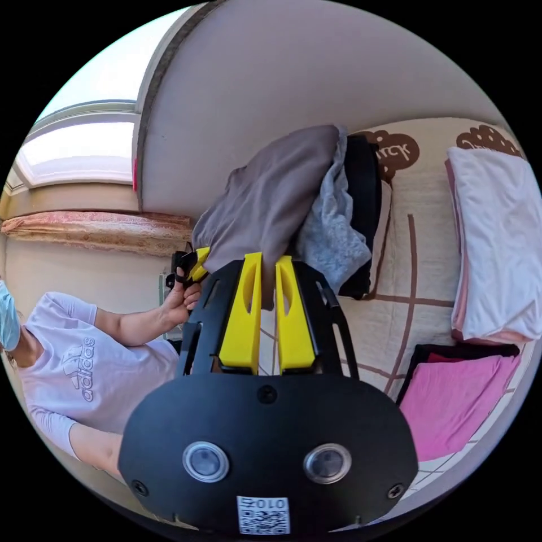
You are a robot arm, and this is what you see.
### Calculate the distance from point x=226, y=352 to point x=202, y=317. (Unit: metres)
0.023 metres.

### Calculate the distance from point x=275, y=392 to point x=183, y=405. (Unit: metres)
0.033 metres.

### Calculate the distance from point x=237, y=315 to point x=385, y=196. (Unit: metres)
0.258 metres.

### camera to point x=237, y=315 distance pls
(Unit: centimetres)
7.6 centimetres.

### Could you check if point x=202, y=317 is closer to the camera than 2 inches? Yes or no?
No.

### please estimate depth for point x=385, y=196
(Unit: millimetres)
183 millimetres.

